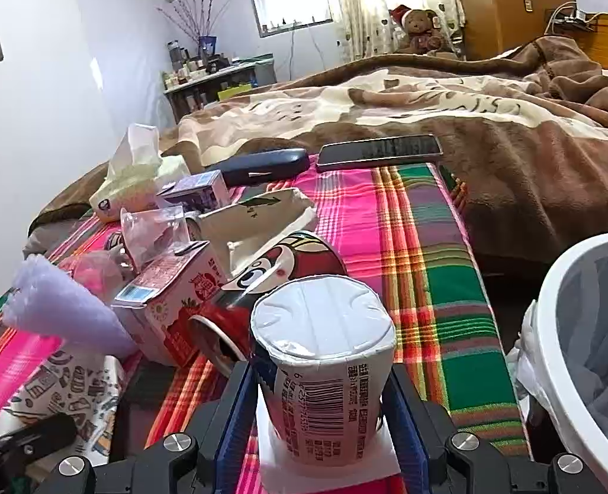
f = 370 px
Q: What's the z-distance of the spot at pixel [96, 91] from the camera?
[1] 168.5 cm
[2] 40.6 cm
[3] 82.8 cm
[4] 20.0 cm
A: 1
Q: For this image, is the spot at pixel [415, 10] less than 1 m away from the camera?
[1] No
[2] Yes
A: 1
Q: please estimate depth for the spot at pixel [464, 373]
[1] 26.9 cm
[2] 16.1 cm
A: 2
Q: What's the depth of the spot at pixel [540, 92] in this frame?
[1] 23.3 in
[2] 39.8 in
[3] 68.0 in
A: 2
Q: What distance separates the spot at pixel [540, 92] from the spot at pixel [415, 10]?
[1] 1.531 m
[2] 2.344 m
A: 1
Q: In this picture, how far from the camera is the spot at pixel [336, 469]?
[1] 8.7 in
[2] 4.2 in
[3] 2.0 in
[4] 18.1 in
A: 2
